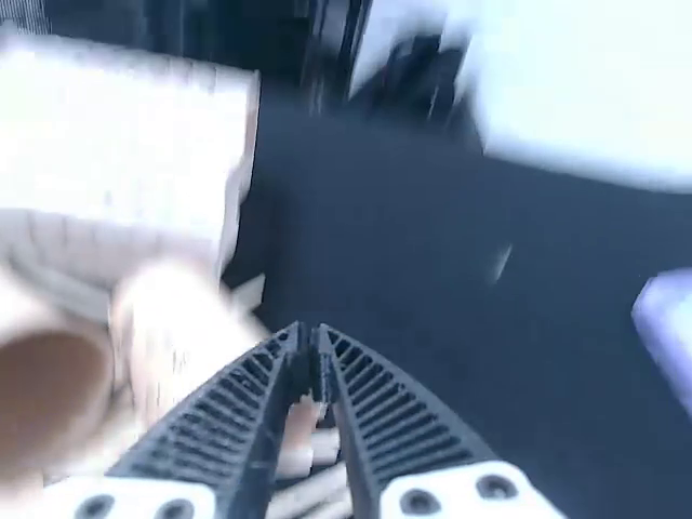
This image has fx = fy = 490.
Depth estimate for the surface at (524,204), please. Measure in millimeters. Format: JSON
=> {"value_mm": 419}
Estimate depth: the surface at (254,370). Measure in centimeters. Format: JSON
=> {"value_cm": 11.0}
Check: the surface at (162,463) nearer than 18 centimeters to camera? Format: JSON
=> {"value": true}
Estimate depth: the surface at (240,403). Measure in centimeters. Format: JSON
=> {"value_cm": 9.6}
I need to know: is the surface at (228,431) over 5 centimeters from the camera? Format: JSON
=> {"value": true}
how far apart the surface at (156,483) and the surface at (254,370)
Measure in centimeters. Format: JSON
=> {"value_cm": 3.7}
